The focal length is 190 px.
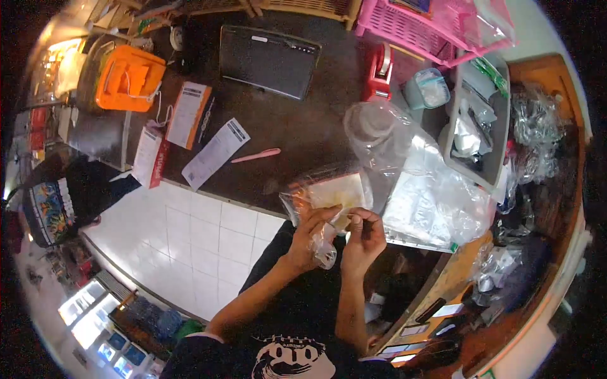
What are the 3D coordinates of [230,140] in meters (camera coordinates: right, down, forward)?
(-0.198, -0.127, 0.497)

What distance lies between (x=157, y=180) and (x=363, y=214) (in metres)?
0.611

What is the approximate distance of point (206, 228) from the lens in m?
1.486

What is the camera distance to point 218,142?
1.628 ft

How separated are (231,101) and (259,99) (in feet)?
0.259

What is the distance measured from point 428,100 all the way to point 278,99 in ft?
1.269

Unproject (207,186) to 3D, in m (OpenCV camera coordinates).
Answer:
(-0.287, -0.001, 0.531)

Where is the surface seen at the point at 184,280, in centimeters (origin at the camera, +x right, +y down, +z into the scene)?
(-137.5, 109.3, 175.2)

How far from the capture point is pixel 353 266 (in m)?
0.318

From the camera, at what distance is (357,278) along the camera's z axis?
12.61 inches

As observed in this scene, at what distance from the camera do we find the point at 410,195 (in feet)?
1.660

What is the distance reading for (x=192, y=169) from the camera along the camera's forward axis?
1.698ft

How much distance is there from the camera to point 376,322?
4.226ft

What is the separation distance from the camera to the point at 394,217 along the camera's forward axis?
0.516m

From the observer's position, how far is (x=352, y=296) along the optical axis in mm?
327

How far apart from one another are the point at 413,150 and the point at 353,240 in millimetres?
333
